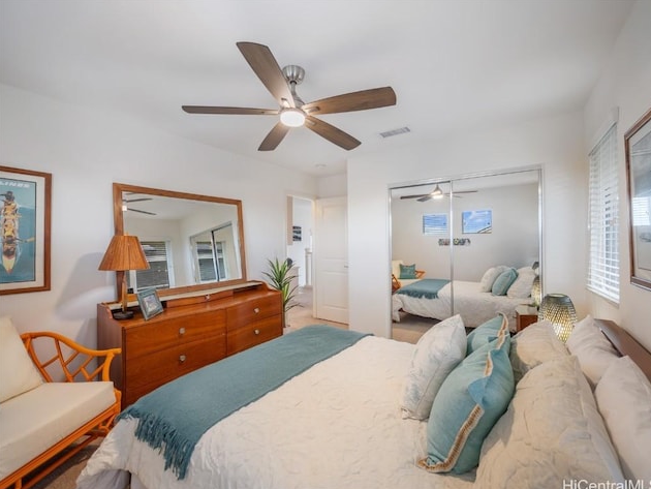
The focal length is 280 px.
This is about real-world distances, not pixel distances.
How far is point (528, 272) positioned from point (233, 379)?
2.94m

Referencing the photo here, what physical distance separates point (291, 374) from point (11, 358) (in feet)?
5.72

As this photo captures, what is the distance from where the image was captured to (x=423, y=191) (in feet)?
11.4

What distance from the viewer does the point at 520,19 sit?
1515mm

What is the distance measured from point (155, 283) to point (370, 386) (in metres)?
2.28

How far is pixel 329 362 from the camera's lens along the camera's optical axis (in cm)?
179

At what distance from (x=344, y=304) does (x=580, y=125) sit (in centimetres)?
354

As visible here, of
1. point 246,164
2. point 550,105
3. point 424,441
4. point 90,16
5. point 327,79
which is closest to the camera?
point 424,441

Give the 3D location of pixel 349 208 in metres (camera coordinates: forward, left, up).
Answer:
(3.93, -0.34, 0.50)

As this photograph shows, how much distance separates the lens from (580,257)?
8.57ft

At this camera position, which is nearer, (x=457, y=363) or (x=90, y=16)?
(x=457, y=363)

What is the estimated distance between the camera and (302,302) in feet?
20.4

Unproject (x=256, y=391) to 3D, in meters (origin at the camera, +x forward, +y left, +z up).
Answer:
(1.43, 0.34, -0.73)

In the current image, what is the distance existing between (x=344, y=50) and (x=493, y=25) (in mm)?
827

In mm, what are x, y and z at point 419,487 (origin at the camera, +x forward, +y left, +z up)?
(891, -293, -760)

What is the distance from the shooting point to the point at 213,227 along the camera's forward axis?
11.0ft

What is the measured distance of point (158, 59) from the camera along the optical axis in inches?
72.0

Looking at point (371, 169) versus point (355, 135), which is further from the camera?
point (371, 169)

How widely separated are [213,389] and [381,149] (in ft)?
10.4

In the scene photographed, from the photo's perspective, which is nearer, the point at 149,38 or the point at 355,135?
the point at 149,38

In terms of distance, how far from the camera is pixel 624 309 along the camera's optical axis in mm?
1543

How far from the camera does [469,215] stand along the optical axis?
3199mm

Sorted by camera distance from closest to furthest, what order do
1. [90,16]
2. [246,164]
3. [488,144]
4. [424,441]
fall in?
[424,441] → [90,16] → [488,144] → [246,164]
